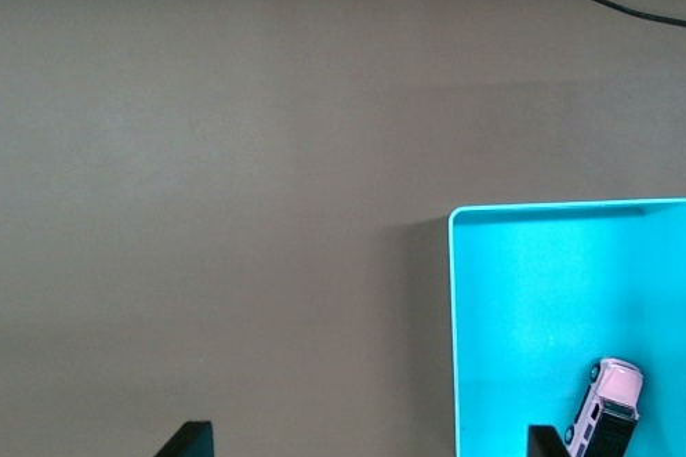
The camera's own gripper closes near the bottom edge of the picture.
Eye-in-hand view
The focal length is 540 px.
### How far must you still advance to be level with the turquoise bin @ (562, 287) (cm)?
40.3

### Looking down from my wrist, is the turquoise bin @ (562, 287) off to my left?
nope

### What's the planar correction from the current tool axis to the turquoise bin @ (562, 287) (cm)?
right by 17.7 and down by 3.6

